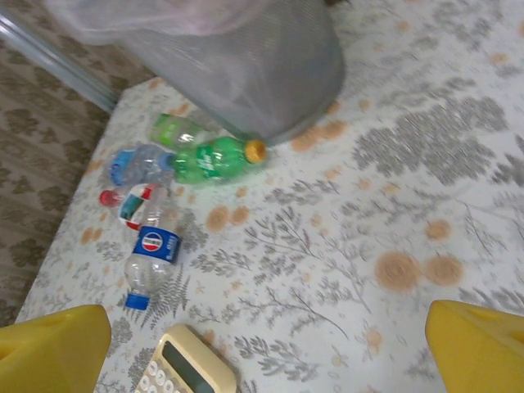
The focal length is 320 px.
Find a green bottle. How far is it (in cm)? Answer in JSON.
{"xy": [224, 157], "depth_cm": 44.7}
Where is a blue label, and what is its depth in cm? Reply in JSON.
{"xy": [159, 243], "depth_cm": 45.2}
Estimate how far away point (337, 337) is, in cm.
31.1
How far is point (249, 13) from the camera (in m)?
0.303
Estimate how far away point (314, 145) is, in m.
0.433
